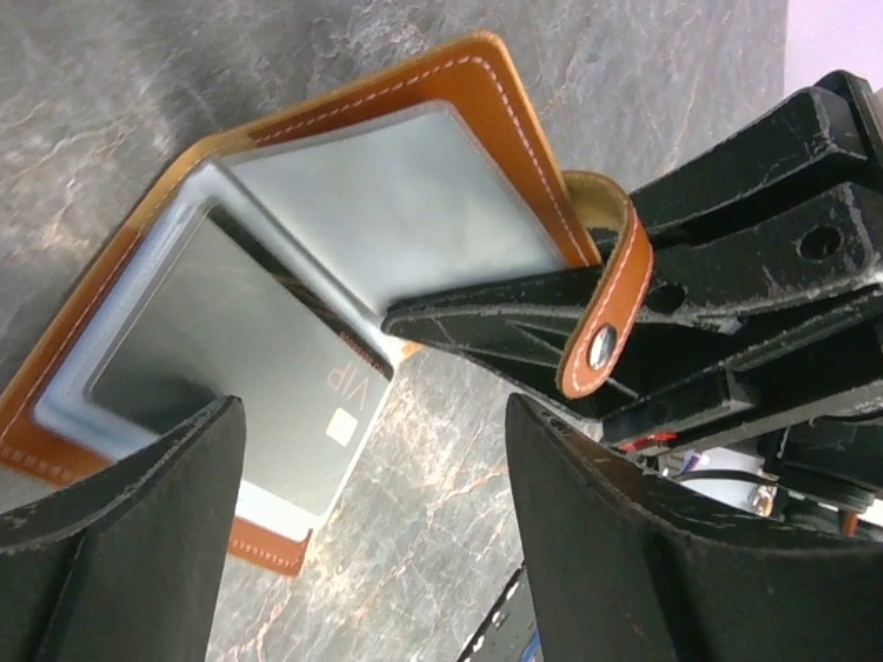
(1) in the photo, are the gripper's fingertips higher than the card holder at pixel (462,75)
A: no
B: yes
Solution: A
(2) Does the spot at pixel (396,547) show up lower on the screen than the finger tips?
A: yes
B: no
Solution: A
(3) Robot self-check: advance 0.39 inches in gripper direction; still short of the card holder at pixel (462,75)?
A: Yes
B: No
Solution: A
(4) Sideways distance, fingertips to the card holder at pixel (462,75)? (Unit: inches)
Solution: 0.7 inches right
